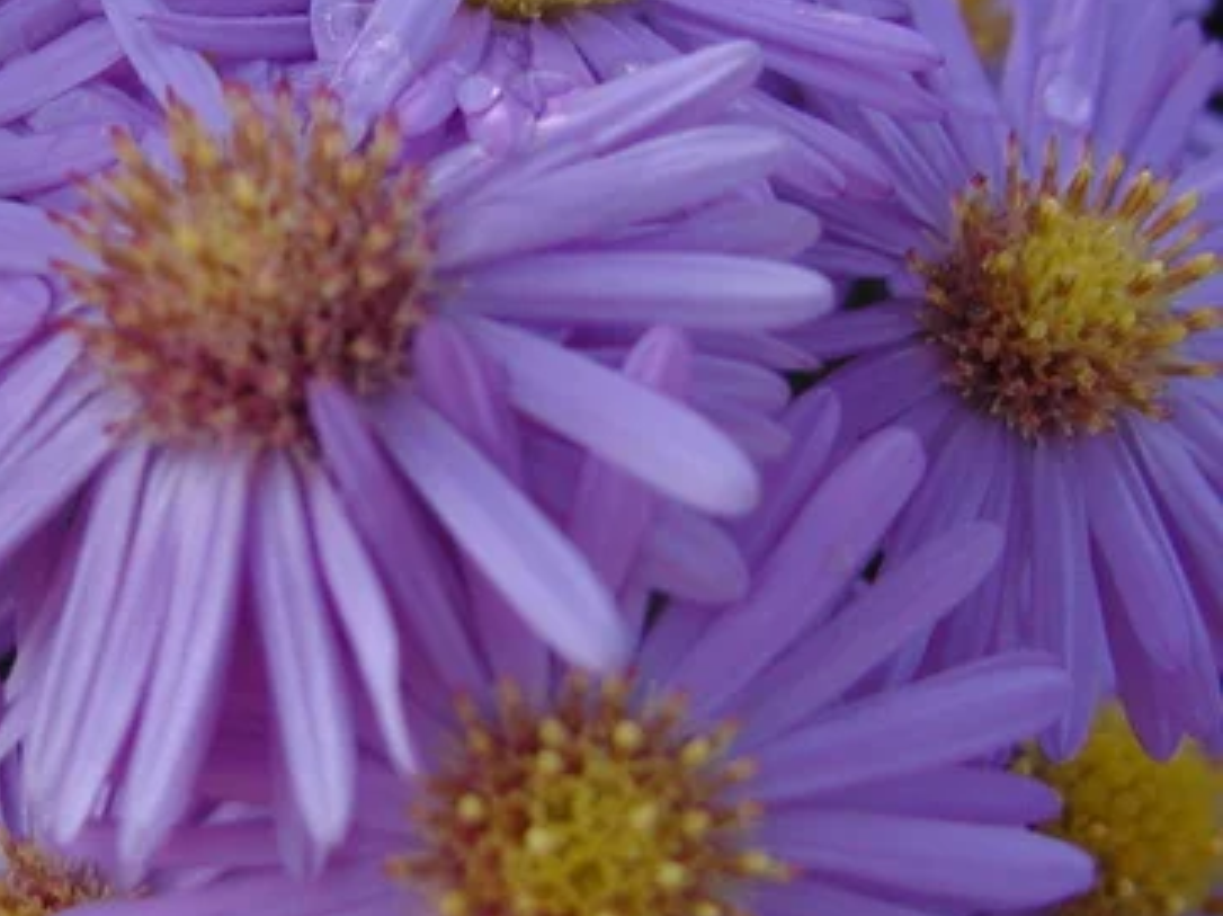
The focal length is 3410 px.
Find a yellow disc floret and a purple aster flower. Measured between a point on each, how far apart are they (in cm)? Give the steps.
Yellow disc floret: at (586, 850), depth ≈ 9.0 cm
Purple aster flower: at (326, 407), depth ≈ 8.5 cm
Offset across the image ≈ 1.4 cm
Depth offset = 9.0 - 8.5 = 0.5 cm
Distance = √(offset across the image² + depth offset²) = √(1.4² + 0.5²) = 1.5 cm
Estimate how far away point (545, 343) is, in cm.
8.7
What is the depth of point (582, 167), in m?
0.089
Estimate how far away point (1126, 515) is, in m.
0.098
